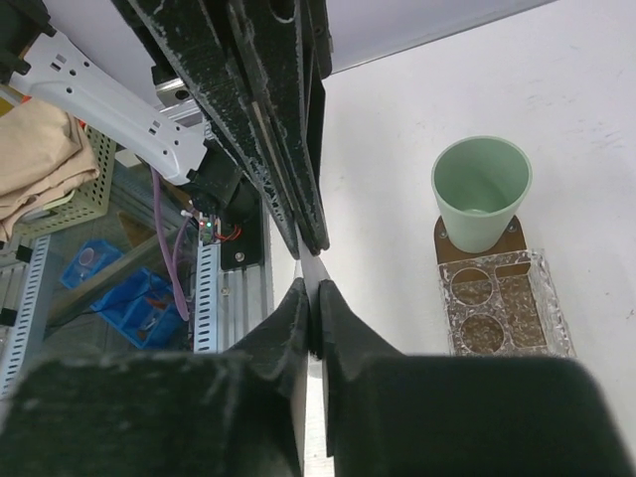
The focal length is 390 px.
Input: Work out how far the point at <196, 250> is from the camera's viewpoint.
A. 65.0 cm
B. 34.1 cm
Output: A. 65.0 cm
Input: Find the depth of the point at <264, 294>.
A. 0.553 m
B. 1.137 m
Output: A. 0.553 m
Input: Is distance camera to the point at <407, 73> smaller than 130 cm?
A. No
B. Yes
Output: B. Yes
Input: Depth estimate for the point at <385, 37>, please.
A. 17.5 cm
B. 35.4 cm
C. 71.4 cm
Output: C. 71.4 cm
